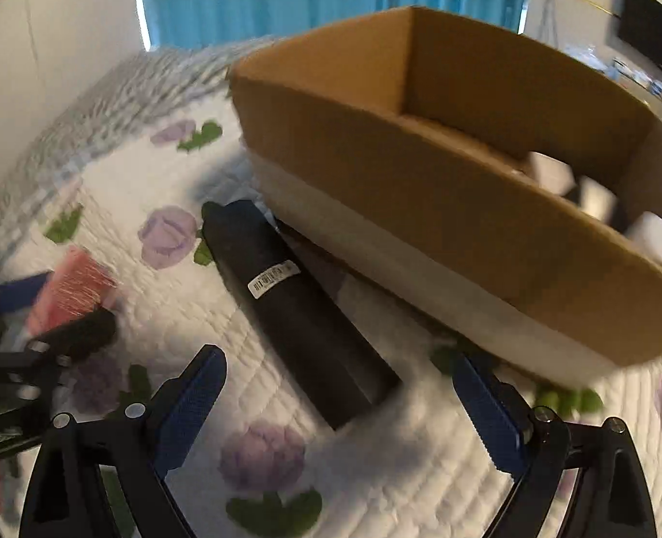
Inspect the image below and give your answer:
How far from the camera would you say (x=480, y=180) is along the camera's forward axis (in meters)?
0.067

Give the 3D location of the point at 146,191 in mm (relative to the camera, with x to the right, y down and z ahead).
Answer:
(-135, -56, 183)

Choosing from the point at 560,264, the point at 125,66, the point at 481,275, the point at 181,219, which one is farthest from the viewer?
the point at 125,66

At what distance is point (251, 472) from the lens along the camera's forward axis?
0.123m

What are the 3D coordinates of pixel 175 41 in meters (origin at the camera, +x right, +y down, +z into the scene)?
(-0.557, -0.794, 0.717)

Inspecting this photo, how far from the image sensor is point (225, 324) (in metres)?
0.168

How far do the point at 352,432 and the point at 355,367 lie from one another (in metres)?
0.034

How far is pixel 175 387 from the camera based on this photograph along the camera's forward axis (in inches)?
3.04

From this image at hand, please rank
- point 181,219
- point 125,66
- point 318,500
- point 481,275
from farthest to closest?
point 125,66 → point 181,219 → point 318,500 → point 481,275

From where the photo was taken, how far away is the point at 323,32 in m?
0.128

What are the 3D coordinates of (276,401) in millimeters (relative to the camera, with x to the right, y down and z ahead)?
(-30, 71, 149)

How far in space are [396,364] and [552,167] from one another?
0.592 ft

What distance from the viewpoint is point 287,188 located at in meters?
0.134

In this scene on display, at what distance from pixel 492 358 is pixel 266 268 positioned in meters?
0.132

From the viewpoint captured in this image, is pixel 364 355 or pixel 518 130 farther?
pixel 518 130

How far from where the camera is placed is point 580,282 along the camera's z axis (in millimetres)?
65

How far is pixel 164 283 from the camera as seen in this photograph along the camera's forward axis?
16.4 cm

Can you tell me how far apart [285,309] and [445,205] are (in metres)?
0.098

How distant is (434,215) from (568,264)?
0.044m

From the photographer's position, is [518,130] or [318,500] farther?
[518,130]

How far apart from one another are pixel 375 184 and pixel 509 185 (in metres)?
0.044

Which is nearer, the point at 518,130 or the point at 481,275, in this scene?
the point at 481,275

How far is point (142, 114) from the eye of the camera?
0.276m
